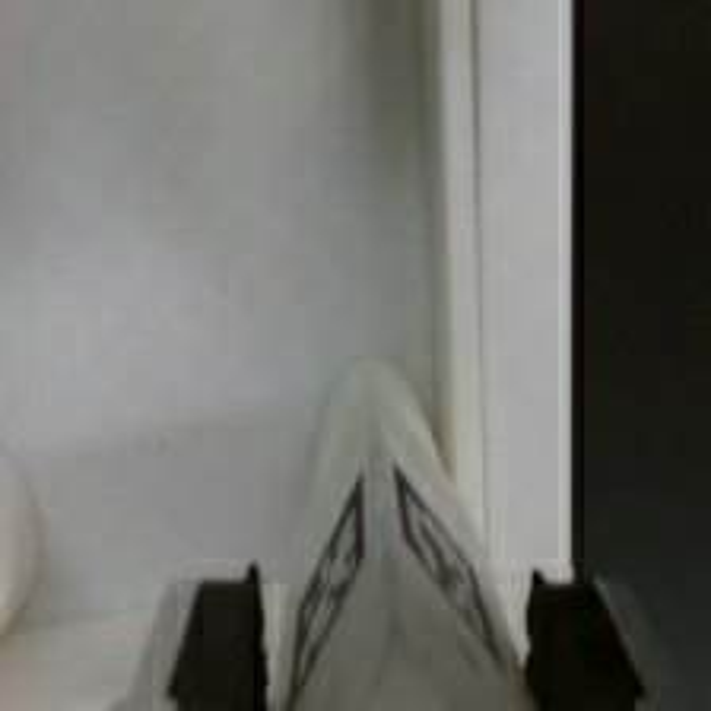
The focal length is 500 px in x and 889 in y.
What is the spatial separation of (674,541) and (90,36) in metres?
0.188

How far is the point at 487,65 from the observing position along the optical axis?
0.111 metres

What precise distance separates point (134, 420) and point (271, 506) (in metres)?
0.042

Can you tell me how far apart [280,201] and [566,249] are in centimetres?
7.4

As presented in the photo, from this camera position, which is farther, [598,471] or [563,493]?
[598,471]

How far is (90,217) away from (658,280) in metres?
0.161

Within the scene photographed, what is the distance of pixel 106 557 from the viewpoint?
151mm

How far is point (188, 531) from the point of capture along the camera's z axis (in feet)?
0.495

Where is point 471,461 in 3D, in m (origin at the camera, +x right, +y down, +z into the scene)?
(0.027, 0.015, 0.123)

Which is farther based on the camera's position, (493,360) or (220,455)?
(220,455)

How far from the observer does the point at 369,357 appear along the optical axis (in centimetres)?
14.6

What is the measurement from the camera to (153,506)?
149 millimetres

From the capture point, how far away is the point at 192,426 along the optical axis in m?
0.146

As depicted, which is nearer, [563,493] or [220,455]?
[563,493]

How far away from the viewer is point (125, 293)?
141mm

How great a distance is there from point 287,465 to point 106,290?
0.057 metres

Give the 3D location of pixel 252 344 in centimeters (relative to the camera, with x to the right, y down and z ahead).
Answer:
(-3.1, -0.1, 14.4)

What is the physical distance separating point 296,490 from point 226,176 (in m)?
0.055

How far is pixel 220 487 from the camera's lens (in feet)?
0.490

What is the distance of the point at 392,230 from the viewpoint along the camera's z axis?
5.56 inches

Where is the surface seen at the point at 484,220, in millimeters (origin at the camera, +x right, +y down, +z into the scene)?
(29, -17, 116)
